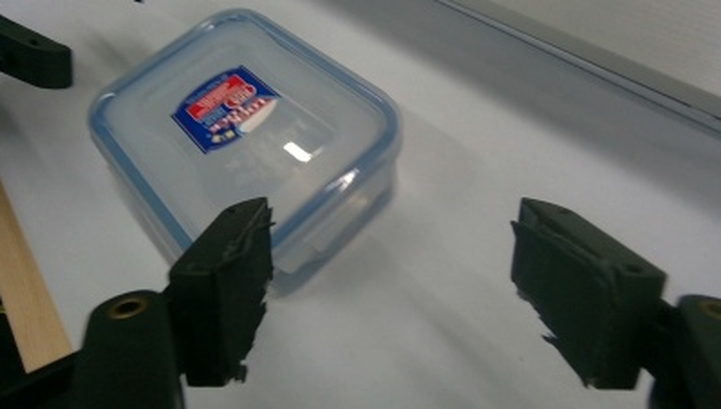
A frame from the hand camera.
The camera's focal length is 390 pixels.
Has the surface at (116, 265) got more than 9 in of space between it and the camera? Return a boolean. false
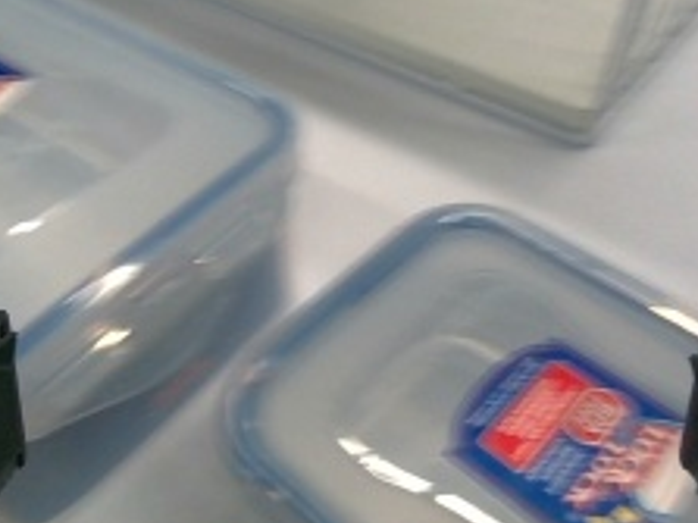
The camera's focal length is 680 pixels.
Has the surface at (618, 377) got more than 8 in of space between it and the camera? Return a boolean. false
